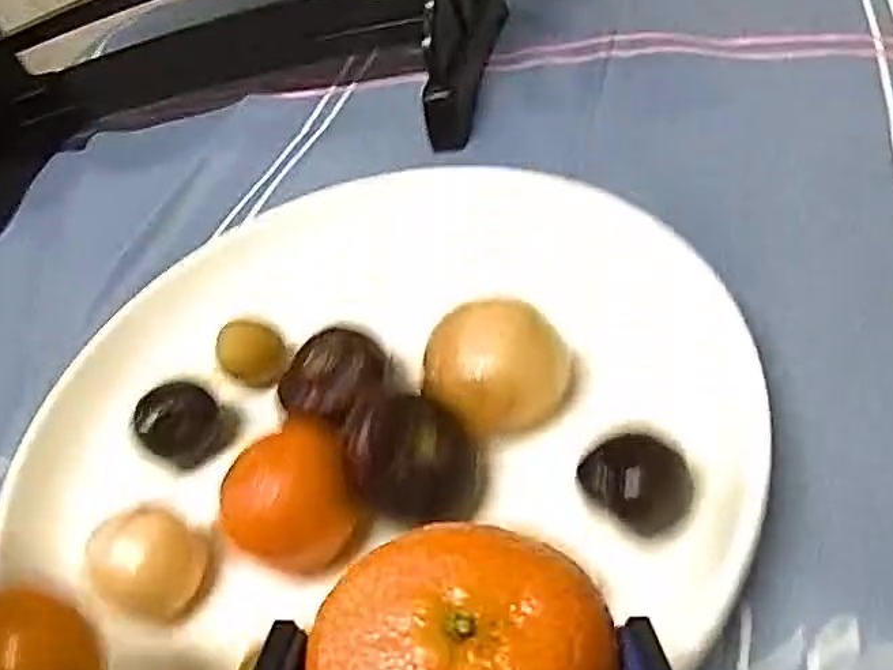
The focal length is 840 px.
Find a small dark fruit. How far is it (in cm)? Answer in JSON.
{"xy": [632, 477], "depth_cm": 21.7}
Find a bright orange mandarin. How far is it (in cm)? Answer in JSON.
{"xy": [459, 661], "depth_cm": 10.1}
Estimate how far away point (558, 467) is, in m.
0.253
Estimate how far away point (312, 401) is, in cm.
27.4
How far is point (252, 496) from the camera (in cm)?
23.5
